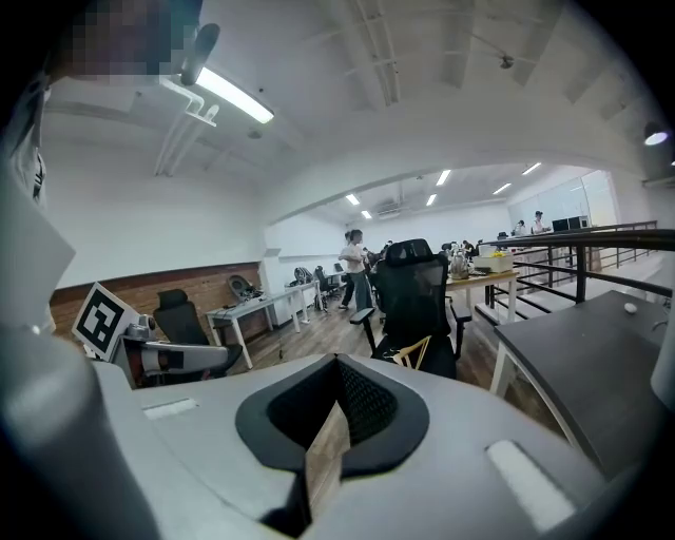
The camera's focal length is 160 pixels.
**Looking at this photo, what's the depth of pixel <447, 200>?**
About 4.90 meters.

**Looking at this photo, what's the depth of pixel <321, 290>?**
About 4.89 meters.

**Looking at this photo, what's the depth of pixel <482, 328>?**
About 1.49 meters.

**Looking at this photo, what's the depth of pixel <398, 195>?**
About 5.39 meters.

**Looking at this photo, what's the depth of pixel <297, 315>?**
About 3.68 meters.

